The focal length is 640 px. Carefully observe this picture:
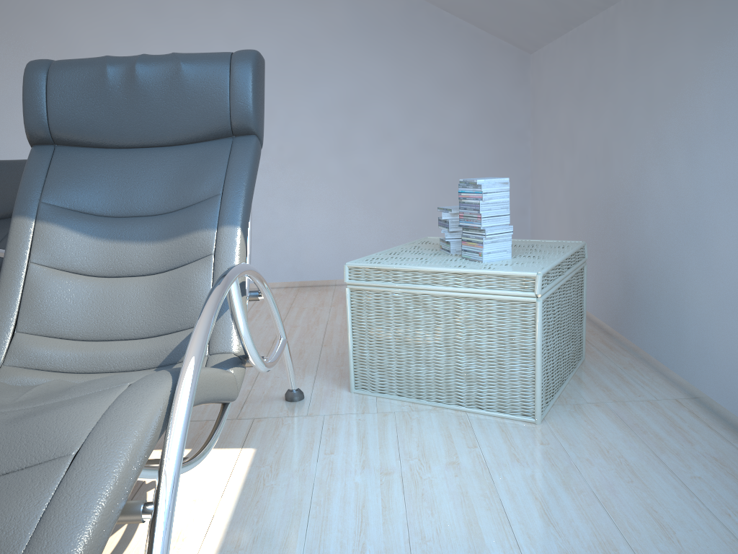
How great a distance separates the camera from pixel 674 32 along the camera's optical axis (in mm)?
2298

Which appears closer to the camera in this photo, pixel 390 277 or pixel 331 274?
pixel 390 277

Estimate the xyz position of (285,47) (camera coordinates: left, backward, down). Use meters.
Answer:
(0.56, -4.24, -1.52)

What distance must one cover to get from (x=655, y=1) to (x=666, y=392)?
4.83 ft

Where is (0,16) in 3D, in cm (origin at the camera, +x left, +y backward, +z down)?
(242, -419, -171)

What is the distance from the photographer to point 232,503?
5.64 ft

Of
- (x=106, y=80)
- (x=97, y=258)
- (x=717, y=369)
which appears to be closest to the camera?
(x=97, y=258)

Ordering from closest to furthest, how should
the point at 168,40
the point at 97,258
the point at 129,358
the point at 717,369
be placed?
the point at 129,358 → the point at 97,258 → the point at 717,369 → the point at 168,40

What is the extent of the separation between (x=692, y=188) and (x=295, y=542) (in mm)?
1750

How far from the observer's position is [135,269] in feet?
5.93

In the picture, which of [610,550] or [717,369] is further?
[717,369]

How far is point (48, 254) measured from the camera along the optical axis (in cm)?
179

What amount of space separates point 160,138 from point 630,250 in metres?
1.97

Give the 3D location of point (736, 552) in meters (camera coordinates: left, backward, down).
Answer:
(-0.82, -1.42, 0.61)

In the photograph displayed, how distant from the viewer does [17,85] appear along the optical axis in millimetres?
4271

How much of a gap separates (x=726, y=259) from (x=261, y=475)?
1.59m

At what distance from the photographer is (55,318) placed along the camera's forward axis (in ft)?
5.64

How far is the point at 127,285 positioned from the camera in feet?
5.85

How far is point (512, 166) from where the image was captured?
439 centimetres

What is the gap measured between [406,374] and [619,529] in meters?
0.97

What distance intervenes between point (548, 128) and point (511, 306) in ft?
7.13

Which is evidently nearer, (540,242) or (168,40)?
(540,242)

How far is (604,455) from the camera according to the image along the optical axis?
1.89 meters
